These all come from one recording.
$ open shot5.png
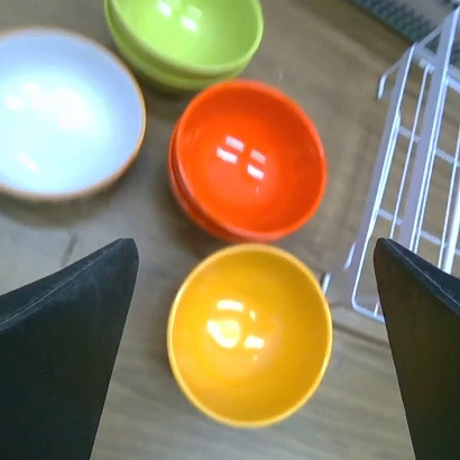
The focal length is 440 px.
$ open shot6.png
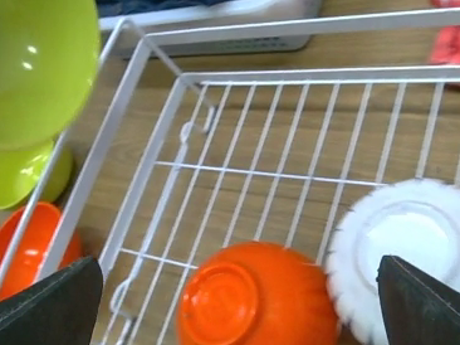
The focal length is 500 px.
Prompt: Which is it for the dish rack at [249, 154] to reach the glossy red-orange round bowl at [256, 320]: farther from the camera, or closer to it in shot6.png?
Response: Closer.

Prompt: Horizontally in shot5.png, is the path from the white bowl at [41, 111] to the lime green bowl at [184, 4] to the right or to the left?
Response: Right.

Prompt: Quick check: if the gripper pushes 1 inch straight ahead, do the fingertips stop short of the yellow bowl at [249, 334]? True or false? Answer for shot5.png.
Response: True.

